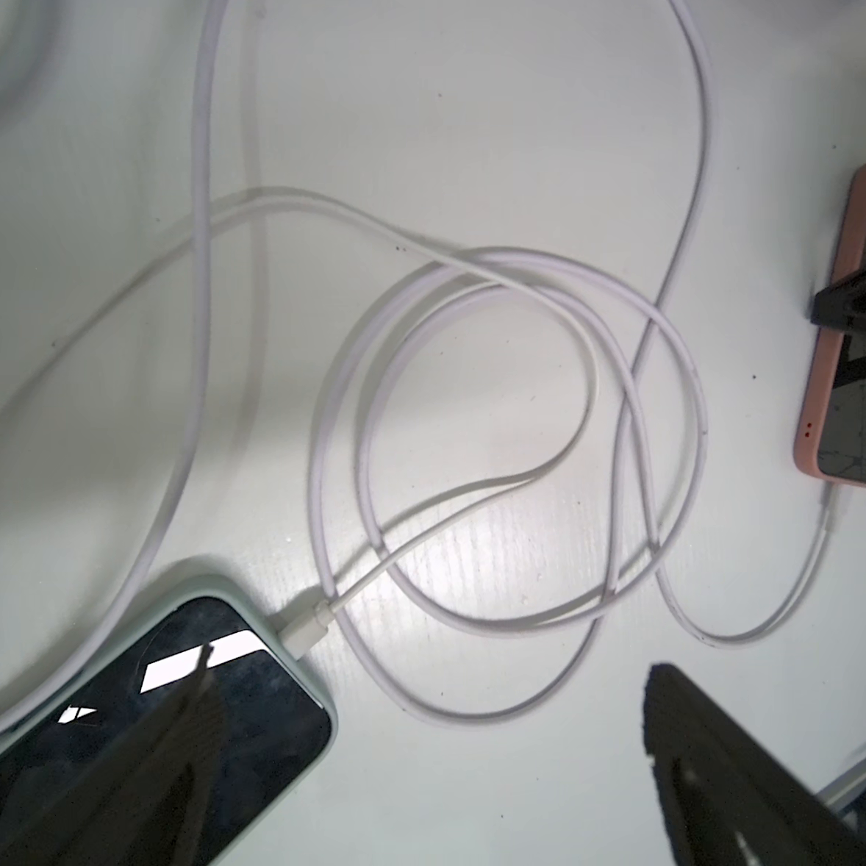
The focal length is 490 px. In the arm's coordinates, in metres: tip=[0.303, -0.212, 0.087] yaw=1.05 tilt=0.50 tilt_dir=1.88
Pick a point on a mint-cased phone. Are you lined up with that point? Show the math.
Mint-cased phone: at (268, 723)
Where the gripper would land: (357, 550)
Error right in the image ≈ -0.030 m
Error up in the image ≈ -0.047 m
Image right, in the arm's axes = (cos(yaw), sin(yaw)) = (cos(1.05), sin(1.05)) = (0.498, 0.867)
Image up, in the arm's axes = (-sin(yaw), cos(yaw)) = (-0.867, 0.498)
Move = error right * image right + error up * image up = -0.030 * (0.498, 0.867) + (-0.047) * (-0.867, 0.498) = (0.026, -0.049) m
New position = tip + move = (0.303, -0.212) + (0.026, -0.049) = (0.329, -0.261) m
Length of the move = sqrt(0.026^2 + (-0.049)^2) = 0.055 m
Lined up (within 0.02 m)? 0.055 >= 0.02, so no
